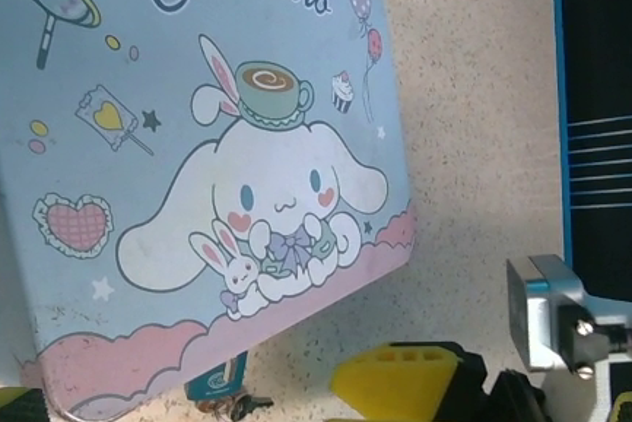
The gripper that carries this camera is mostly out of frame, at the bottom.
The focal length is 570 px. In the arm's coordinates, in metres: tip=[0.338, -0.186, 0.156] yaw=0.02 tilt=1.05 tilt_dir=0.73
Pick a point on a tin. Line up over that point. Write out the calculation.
Tin: at (142, 137)
Spot straight below the gripper: (91, 376)
Gap right in the picture ≈ 0.010 m
Gap up in the picture ≈ 0.061 m
Picture right, in the arm's axes = (cos(yaw), sin(yaw)) = (cos(0.02), sin(0.02)) = (1.000, 0.020)
Picture up, in the arm's axes = (-sin(yaw), cos(yaw)) = (-0.020, 1.000)
Move = gap right × picture right + gap up × picture up = 0.010 × (1.000, 0.020) + 0.061 × (-0.020, 1.000) = (0.009, 0.061) m
New position = tip + move = (0.338, -0.186) + (0.009, 0.061) = (0.347, -0.125) m
Length of the move = √(0.009² + 0.061²) = 0.062 m
Lined up to begin with (within 0.02 m)? 0.062 ≥ 0.02, so no
